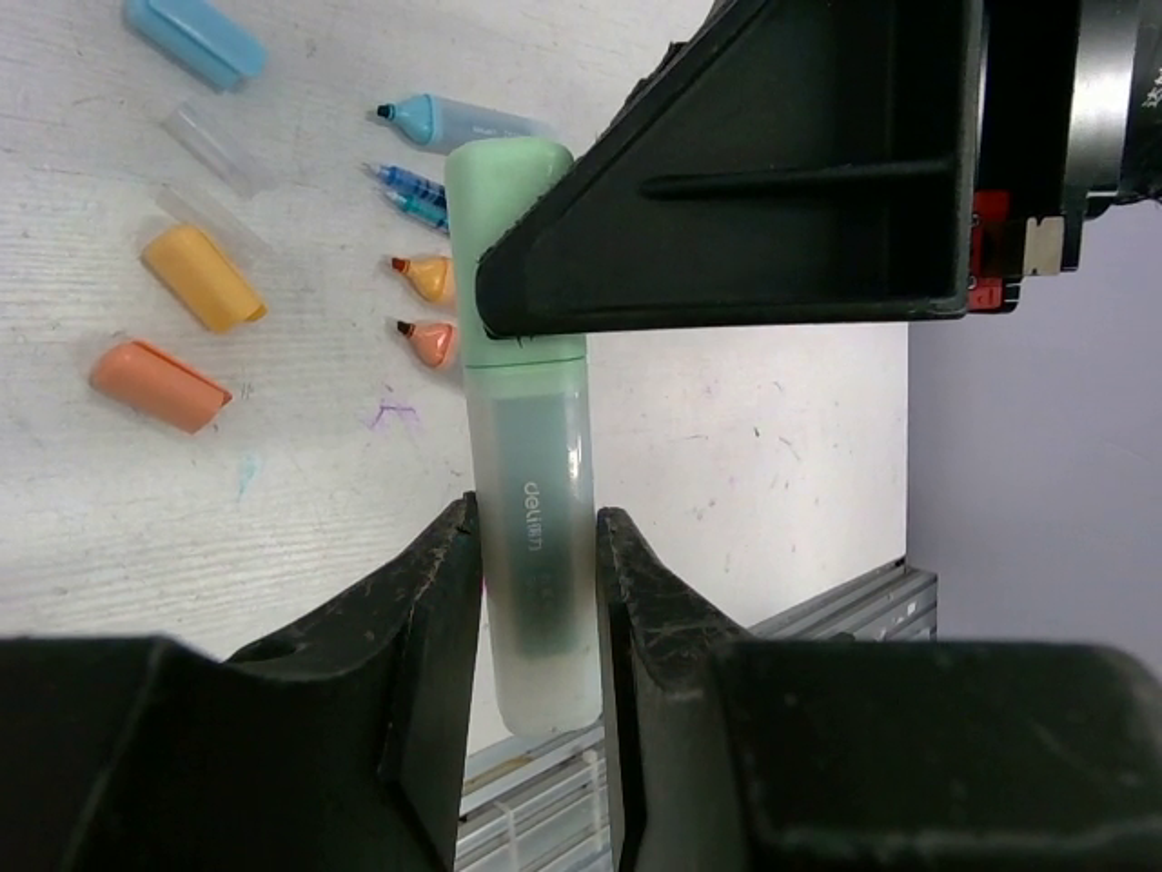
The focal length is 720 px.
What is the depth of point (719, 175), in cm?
11.9
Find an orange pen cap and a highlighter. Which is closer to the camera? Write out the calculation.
Orange pen cap: at (135, 373), depth ~ 25.3 cm
Highlighter: at (527, 389), depth ~ 13.2 cm
Comparison: 13.2 < 25.3
Closer to the camera: highlighter
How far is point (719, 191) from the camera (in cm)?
11.9
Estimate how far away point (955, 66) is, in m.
0.107
